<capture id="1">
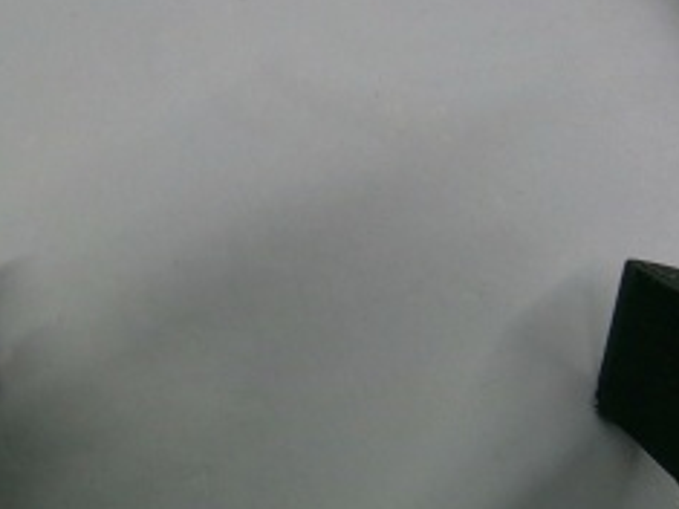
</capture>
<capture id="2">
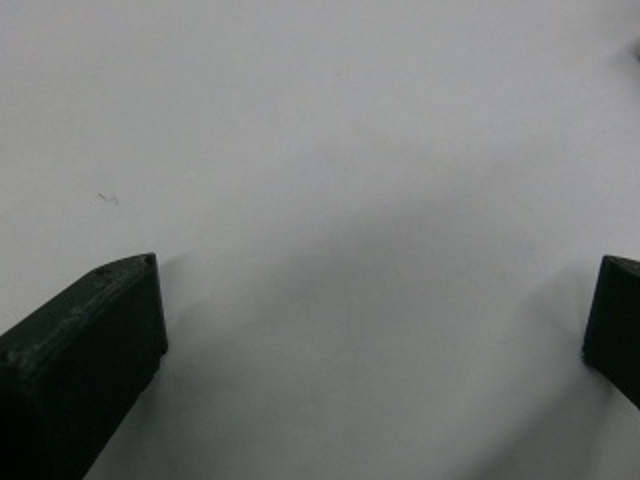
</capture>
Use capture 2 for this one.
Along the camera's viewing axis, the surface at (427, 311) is 10.1 centimetres out.
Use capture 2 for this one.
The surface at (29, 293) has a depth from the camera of 10.8 centimetres.
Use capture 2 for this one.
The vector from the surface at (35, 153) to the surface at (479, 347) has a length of 13.0 centimetres.
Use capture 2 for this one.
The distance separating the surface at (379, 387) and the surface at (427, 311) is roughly 2.1 centimetres.
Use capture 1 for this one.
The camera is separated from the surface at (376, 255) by 11.0 centimetres.
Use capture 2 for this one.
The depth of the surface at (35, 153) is 12.6 centimetres.
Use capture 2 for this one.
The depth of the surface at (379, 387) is 9.4 centimetres.
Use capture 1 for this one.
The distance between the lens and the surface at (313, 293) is 10.6 centimetres.
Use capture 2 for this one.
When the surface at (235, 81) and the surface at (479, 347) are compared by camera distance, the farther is the surface at (235, 81).
